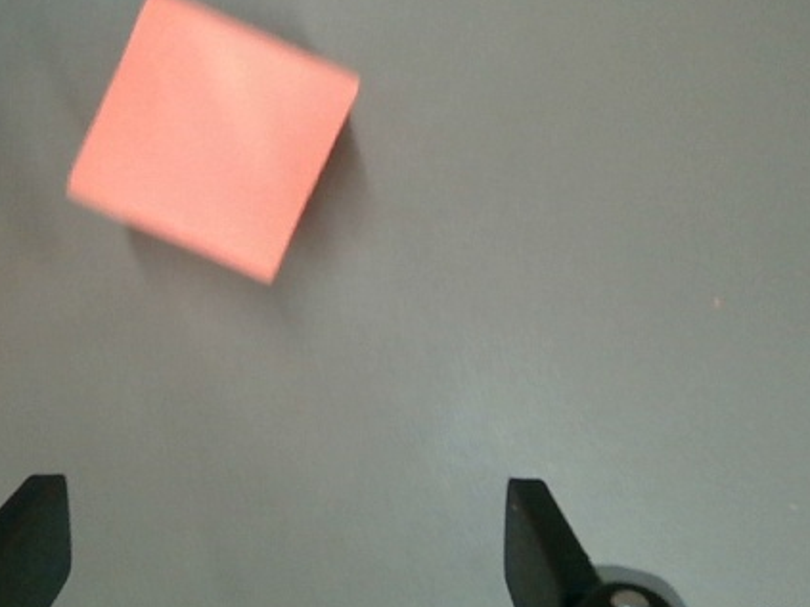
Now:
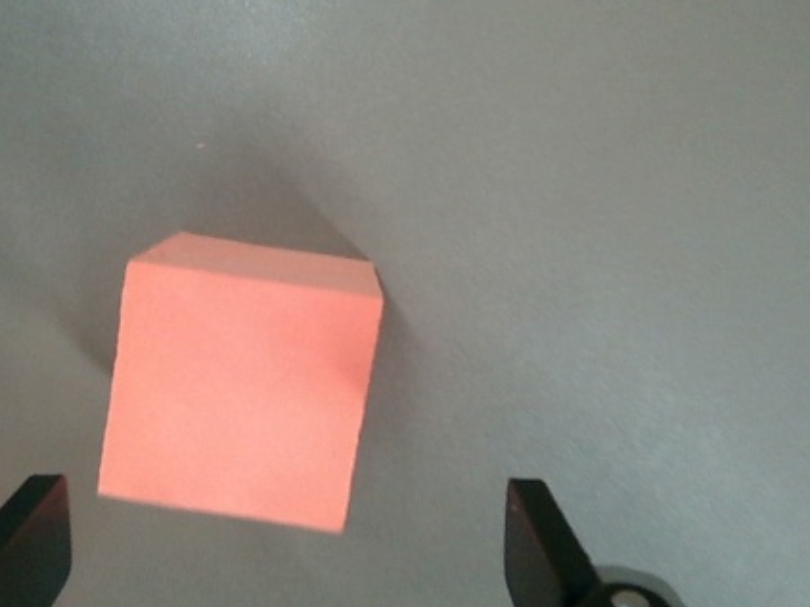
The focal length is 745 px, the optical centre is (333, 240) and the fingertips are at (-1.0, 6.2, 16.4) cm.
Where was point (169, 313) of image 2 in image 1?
[174, 50]
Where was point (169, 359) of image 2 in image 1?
[162, 89]
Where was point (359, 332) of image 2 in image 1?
[325, 117]
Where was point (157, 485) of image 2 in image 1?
[121, 196]
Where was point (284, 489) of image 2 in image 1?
[230, 228]
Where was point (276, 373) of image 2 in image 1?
[248, 128]
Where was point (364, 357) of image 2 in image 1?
[325, 139]
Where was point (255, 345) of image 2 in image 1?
[237, 99]
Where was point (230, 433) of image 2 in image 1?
[197, 167]
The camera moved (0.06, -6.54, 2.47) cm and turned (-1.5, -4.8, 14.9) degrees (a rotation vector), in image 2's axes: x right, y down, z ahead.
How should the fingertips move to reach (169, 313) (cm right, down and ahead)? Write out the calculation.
Same point in image 1: (174, 50)
Lens distortion: small
Without the rotation = (174, 50) rotated by (1.5, 4.8, -14.9) degrees = (192, 72)
Parallax in y = 72 - 313 = -241 px
Pixels from centre = 72 - 240 = -168 px
Depth = (focal length × move down - pixels from centre × move ahead) / parallax = (745 × (-6.54) - (-168) × 2.47) / (-241) = (-4872.3 - (-414.96)) / (-241) = -4457.34 / (-241) = 18.5 cm
Right of the camera = (x - centre x) × depth / focal length = (169 - 333) × 18.5 / 745 = -4.1 cm
Down from the camera = (y - centre y) × depth / focal length = (313 - 240) × 18.5 / 745 = 1.8 cm
From the fingertips = (right, down, depth) - fingertips = (-4.1, 1.8, 18.5) - (-1.0, 6.2, 16.4) = (-3.1, -4.4, 2.1) cm
Would closing now pinch that exact spot? no
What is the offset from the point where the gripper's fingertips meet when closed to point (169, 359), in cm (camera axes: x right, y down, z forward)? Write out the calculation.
Same point in image 1: (162, 89)
Lens distortion: small
Without the rotation = (162, 89) rotated by (1.5, 4.8, -14.9) degrees = (190, 112)
Parallax in y = 112 - 359 = -247 px
Pixels from centre = 112 - 240 = -128 px
Depth = (focal length × move down - pixels from centre × move ahead) / parallax = (745 × (-6.54) - (-128) × 2.47) / (-247) = (-4872.3 - (-316.16)) / (-247) = -4556.14 / (-247) = 18.4 cm
Right of the camera = (x - centre x) × depth / focal length = (169 - 333) × 18.4 / 745 = -4.1 cm
Down from the camera = (y - centre y) × depth / focal length = (359 - 240) × 18.4 / 745 = 2.9 cm
From the fingertips = (right, down, depth) - fingertips = (-4.1, 2.9, 18.4) - (-1.0, 6.2, 16.4) = (-3.1, -3.3, 2.0) cm
Would closing now pinch that exact spot? no
